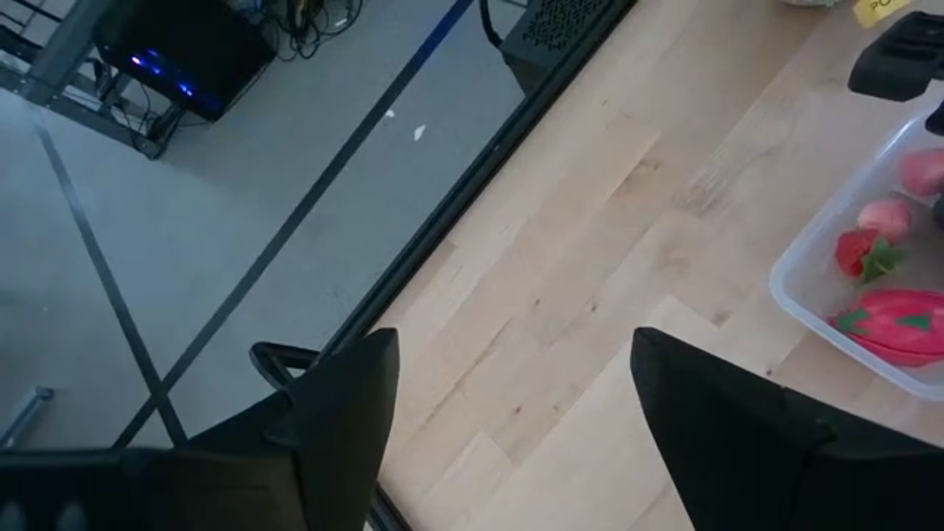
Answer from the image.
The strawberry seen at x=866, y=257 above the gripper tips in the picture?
yes
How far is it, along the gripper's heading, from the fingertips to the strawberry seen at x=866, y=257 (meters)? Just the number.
0.201
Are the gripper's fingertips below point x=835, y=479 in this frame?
no
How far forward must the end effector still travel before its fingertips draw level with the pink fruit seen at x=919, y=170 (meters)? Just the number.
0.233
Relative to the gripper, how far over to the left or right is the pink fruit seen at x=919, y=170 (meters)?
0.293 to the right
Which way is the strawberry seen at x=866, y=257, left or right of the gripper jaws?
right
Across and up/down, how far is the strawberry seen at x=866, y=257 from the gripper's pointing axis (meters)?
0.248 to the right, 0.044 down
